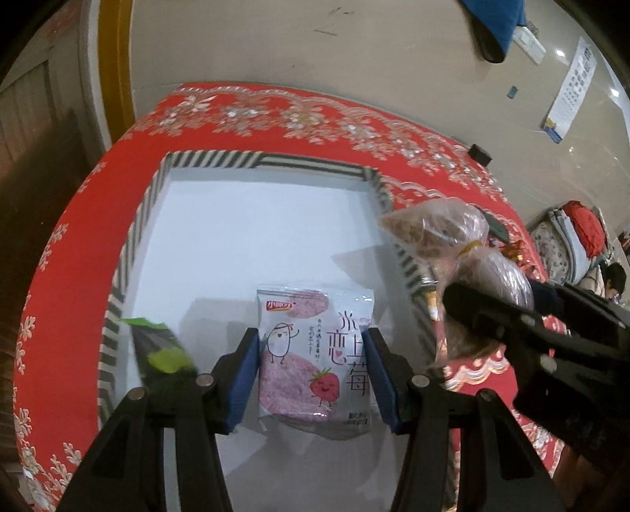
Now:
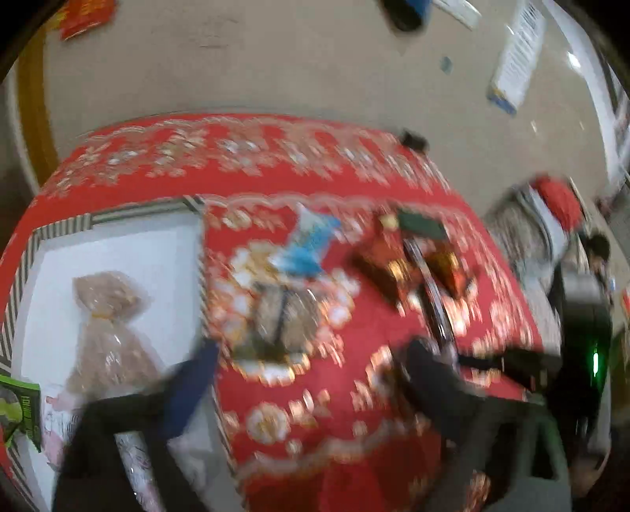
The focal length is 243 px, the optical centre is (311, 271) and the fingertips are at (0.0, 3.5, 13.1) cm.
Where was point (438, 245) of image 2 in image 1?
[509, 246]
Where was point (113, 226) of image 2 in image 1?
[276, 172]
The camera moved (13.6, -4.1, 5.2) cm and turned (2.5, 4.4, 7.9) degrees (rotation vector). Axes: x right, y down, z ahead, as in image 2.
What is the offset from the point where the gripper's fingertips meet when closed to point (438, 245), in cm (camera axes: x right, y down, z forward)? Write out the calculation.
In image 1: (509, 246)
Lens distortion: too large to triangulate
Depth by eye ≈ 27.6 cm
Right of the camera ≈ 16.0 cm
Down from the camera ≈ -3.2 cm
From the fingertips = (right, down, depth) - fingertips = (16.0, -3.2, 27.6) - (0.0, 3.5, 13.1) = (16.0, -6.7, 14.5) cm
Between the fingers? no
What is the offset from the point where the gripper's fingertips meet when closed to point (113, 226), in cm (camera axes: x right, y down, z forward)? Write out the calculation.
In image 1: (276, 172)
Lens distortion: too large to triangulate
Depth by eye ≈ 18.1 cm
Right of the camera ≈ -19.9 cm
Down from the camera ≈ -4.5 cm
From the fingertips = (right, down, depth) - fingertips = (-19.9, -4.5, 18.1) - (0.0, 3.5, 13.1) = (-19.9, -8.0, 5.0) cm
Between the fingers? no
